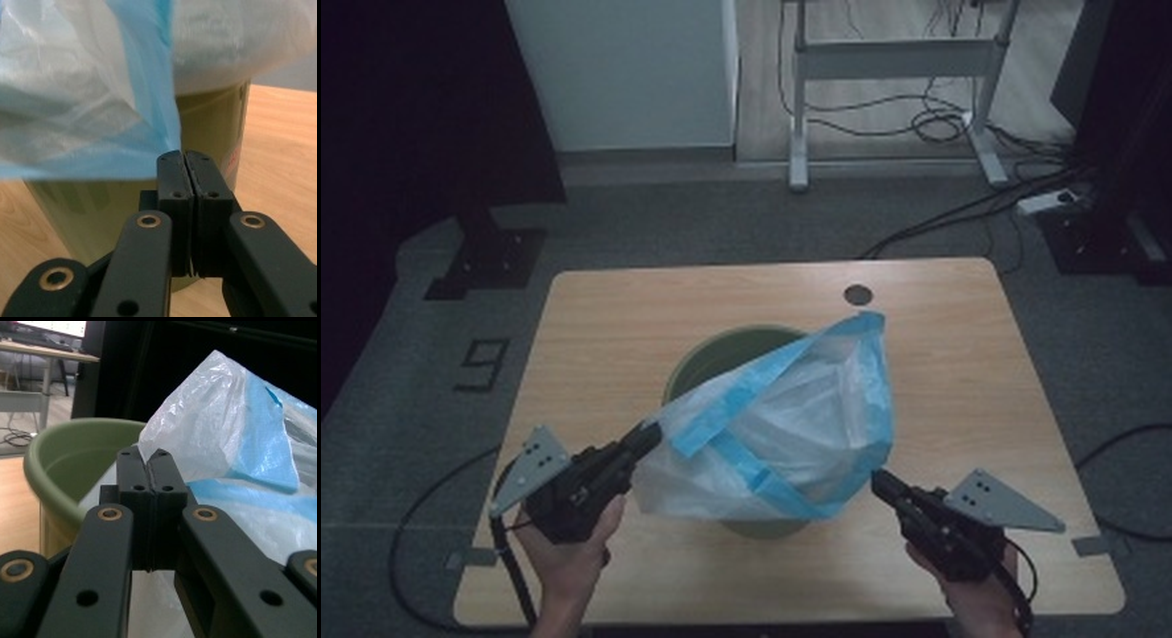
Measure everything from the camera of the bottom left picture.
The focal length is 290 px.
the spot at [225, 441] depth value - 13.9 centimetres
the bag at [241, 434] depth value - 14.3 centimetres
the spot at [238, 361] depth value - 128.2 centimetres
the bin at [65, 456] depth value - 25.2 centimetres
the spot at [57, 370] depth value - 340.0 centimetres
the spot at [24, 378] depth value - 271.1 centimetres
